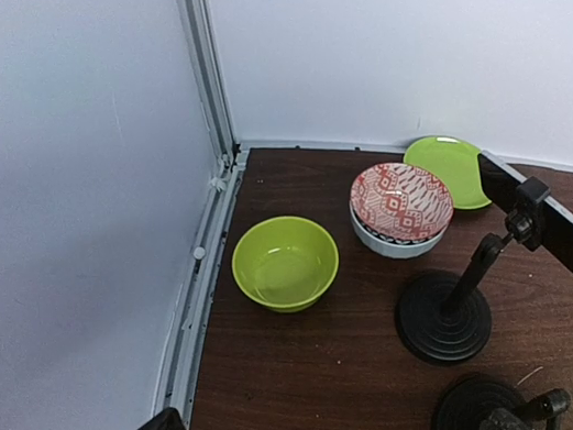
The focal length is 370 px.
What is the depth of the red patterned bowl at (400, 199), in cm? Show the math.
True size ≈ 11.8 cm
Edge pixels: (352, 187), (451, 215)
Apparent size = sqrt((451 - 352)^2 + (215 - 187)^2) = 103 px
Distance = focal length * true size / apparent size = 370 * 11.8 / 103 = 42.4 cm
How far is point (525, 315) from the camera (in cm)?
40.6
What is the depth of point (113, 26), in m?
0.253
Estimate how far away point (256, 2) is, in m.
0.405
